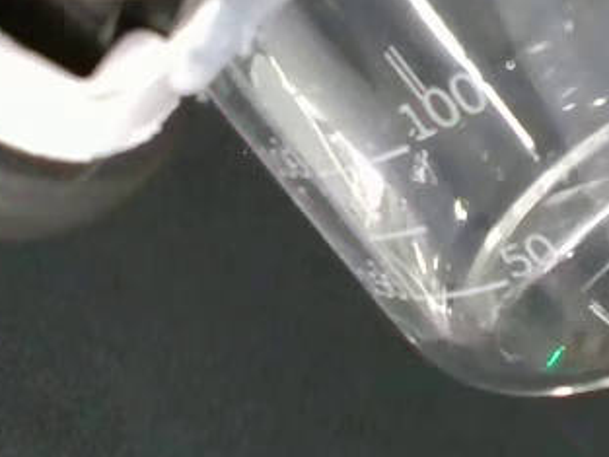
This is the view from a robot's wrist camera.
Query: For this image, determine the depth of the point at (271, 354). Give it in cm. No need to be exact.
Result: 26 cm
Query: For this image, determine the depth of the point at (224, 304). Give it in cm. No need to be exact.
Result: 26 cm
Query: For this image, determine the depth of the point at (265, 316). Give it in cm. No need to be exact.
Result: 26 cm
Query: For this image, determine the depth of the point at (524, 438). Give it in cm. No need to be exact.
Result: 27 cm
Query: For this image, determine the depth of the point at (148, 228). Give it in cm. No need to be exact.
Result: 26 cm
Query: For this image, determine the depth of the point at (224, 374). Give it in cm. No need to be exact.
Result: 26 cm
